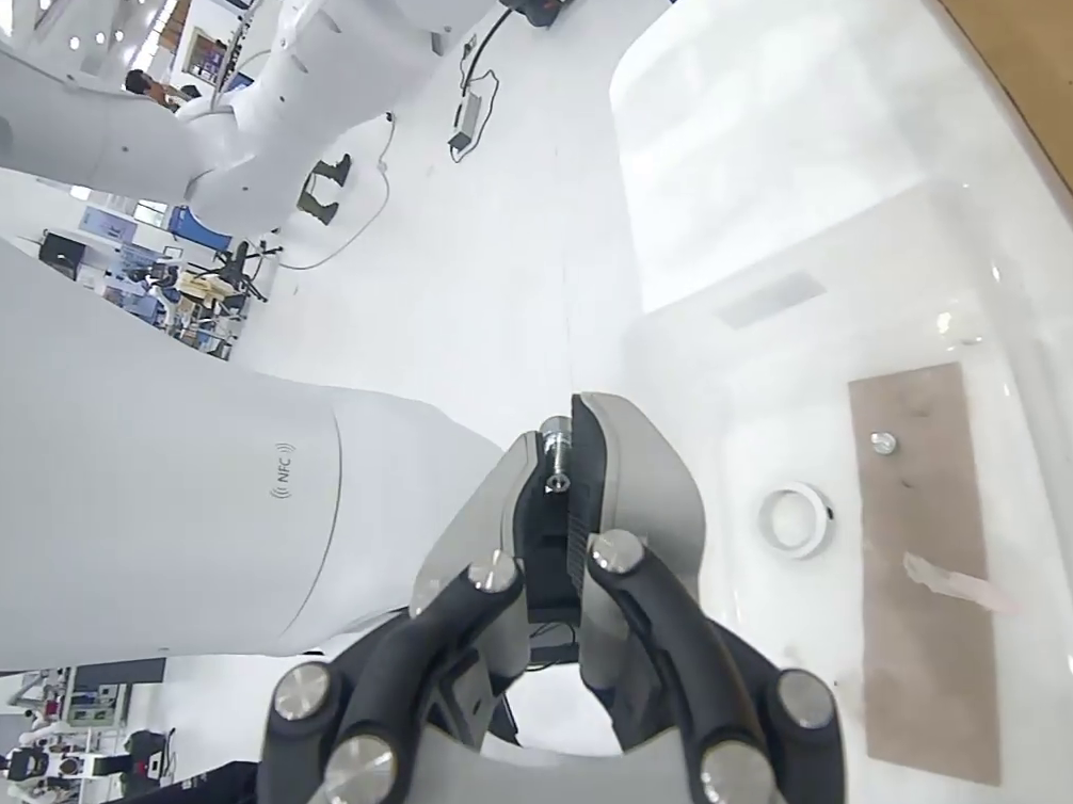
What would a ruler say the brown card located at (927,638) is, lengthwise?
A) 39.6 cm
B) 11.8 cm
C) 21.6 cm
C
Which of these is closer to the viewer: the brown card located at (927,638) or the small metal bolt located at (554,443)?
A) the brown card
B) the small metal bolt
B
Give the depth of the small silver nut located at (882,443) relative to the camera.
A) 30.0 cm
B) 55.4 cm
A
